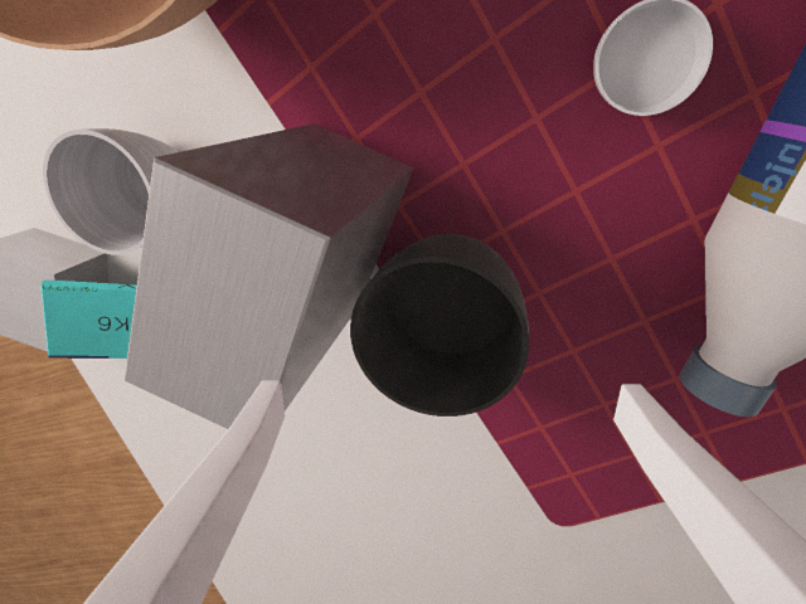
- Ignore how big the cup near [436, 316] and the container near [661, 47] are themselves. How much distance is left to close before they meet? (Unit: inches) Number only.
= 2.7
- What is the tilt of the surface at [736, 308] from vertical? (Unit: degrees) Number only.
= 33
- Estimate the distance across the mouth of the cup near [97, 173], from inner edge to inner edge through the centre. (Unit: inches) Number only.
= 2.0
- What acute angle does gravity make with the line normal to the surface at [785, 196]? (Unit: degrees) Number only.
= 54
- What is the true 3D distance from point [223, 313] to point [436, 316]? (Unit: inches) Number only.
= 4.8
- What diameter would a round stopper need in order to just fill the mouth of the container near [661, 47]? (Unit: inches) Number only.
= 1.4
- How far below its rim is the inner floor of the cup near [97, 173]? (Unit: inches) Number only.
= 1.6
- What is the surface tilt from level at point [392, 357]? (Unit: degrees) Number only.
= 85
